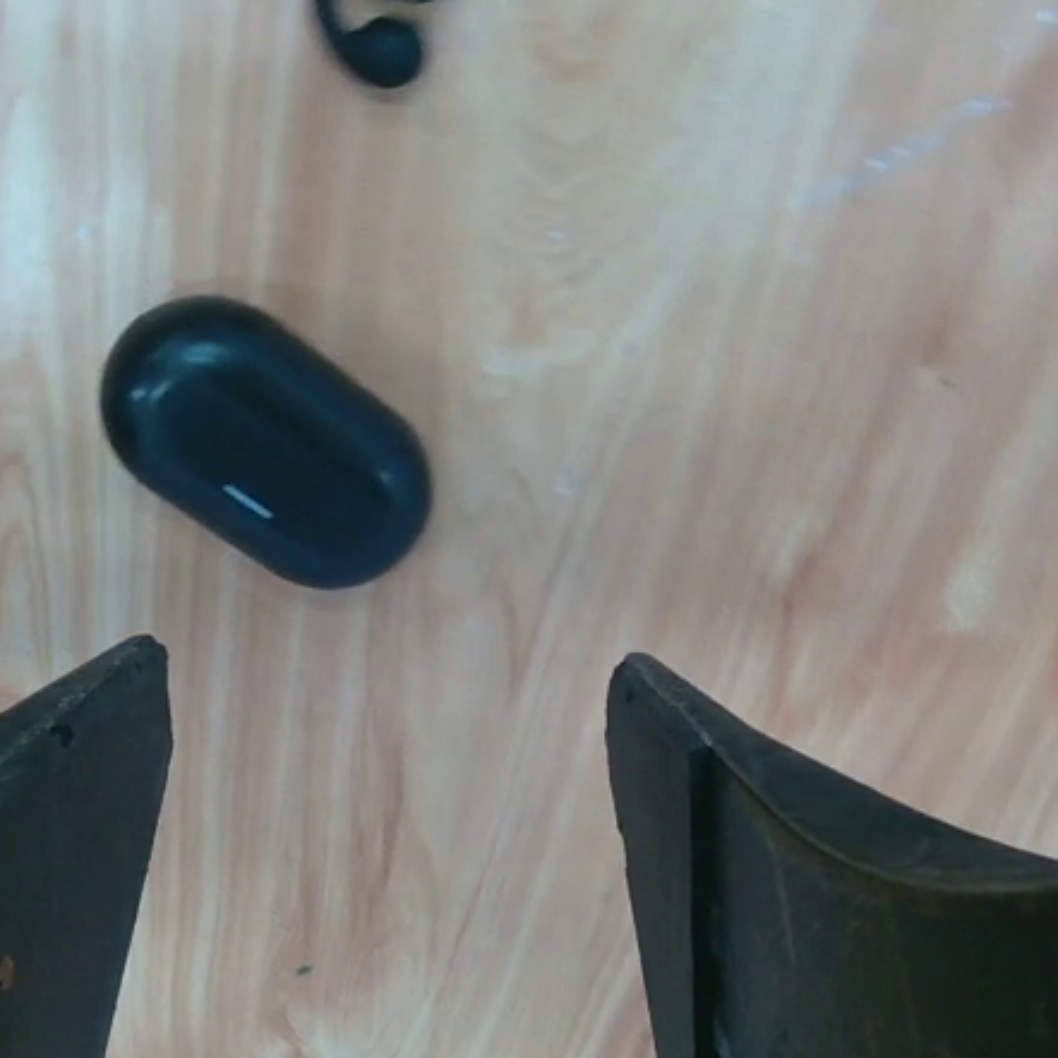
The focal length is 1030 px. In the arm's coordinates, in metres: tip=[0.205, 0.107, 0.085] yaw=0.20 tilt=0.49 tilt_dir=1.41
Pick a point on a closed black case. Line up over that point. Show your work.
Closed black case: at (267, 442)
Where the gripper would land: (347, 534)
Gap right in the picture ≈ -0.013 m
Gap up in the picture ≈ 0.019 m
Picture right, in the arm's axes = (cos(yaw), sin(yaw)) = (cos(0.20), sin(0.20)) = (0.980, 0.199)
Picture up, in the arm's axes = (-sin(yaw), cos(yaw)) = (-0.199, 0.980)
Move = gap right × picture right + gap up × picture up = -0.013 × (0.980, 0.199) + 0.019 × (-0.199, 0.980) = (-0.017, 0.016) m
New position = tip + move = (0.205, 0.107) + (-0.017, 0.016) = (0.188, 0.123) m
Distance to move = √((-0.017)² + 0.016²) = 0.023 m
Already lined up (within 0.02 m)? 0.023 ≥ 0.02, so no
